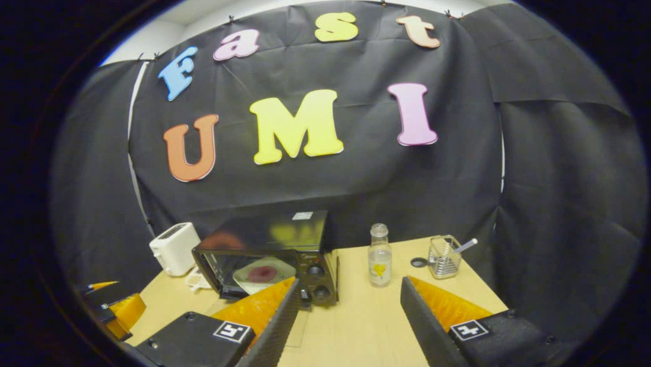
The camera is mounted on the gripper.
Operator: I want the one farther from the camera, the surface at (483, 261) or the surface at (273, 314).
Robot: The surface at (483, 261).
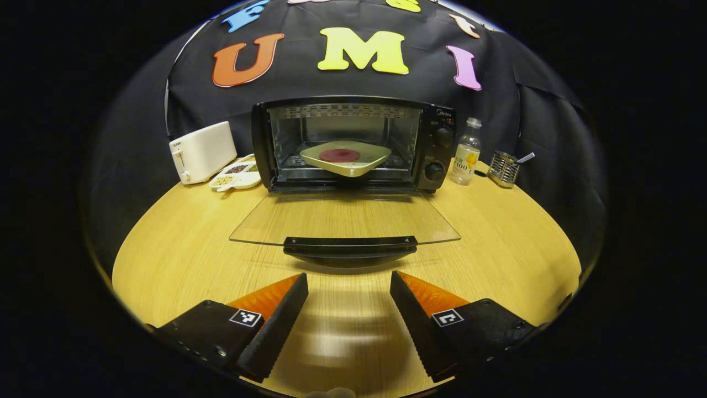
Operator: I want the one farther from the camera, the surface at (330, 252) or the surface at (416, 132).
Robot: The surface at (416, 132).
